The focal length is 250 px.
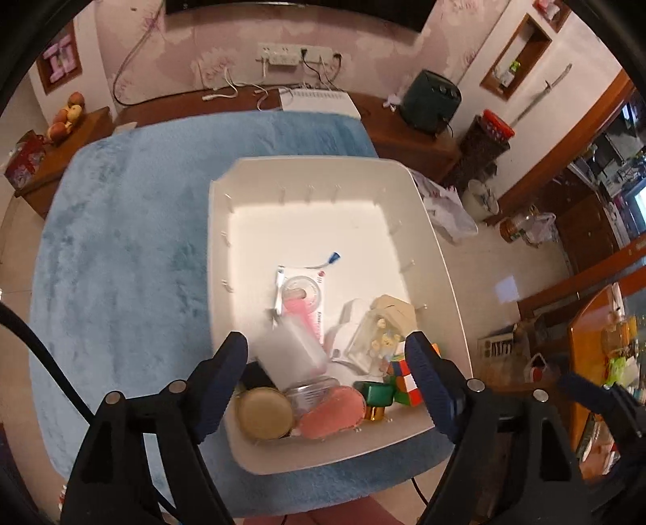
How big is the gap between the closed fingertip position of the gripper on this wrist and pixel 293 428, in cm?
14.0

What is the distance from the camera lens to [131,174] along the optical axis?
305 mm

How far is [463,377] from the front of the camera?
0.079 m

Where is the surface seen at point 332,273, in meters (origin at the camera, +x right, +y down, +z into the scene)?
(0.011, 0.004, 0.316)

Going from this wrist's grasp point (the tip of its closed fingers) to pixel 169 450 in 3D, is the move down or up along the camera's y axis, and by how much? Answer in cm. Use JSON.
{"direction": "down", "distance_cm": 1.7}

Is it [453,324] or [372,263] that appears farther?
[372,263]

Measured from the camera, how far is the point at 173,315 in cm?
25.5

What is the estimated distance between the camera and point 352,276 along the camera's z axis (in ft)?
1.054

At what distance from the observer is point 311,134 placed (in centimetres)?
40.7

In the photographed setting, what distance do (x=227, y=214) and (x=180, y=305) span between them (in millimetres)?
131

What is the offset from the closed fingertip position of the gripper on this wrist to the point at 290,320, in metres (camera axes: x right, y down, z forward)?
(-0.030, 0.010, 0.088)

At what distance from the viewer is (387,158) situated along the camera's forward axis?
106.2 centimetres

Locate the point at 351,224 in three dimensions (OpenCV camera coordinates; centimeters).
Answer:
(4.0, -6.5, 34.9)

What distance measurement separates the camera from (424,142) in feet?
3.312

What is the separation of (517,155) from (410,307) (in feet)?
4.922

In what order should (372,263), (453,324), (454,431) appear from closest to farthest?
(454,431) < (453,324) < (372,263)

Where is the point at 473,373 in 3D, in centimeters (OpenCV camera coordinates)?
(70.5, 48.4, 94.0)

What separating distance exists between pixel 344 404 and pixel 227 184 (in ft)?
0.906

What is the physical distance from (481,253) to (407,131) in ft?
2.879

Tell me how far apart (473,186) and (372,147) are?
1263 millimetres

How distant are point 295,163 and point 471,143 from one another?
125.7 cm

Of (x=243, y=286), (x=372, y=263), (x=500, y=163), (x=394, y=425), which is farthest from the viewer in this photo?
(x=500, y=163)

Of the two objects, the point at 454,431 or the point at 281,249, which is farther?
the point at 281,249

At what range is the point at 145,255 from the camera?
27.1cm

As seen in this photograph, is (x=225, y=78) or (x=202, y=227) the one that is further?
(x=225, y=78)

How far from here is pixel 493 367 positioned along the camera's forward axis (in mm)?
856

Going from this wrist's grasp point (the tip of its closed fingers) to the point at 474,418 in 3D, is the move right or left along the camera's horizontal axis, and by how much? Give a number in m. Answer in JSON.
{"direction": "right", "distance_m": 0.049}
